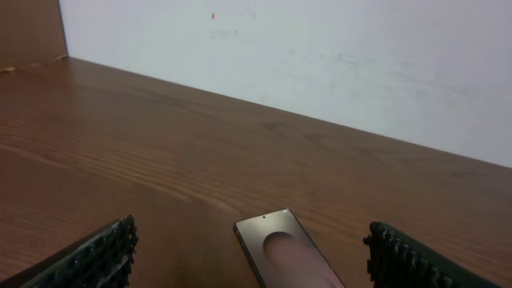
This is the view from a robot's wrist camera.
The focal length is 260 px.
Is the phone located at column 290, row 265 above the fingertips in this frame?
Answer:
No.
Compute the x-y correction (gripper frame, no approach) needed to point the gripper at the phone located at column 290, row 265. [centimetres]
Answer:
Right by 3.6 cm / down by 16.5 cm.
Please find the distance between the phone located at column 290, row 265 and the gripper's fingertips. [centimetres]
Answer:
Approximately 20.8 cm.
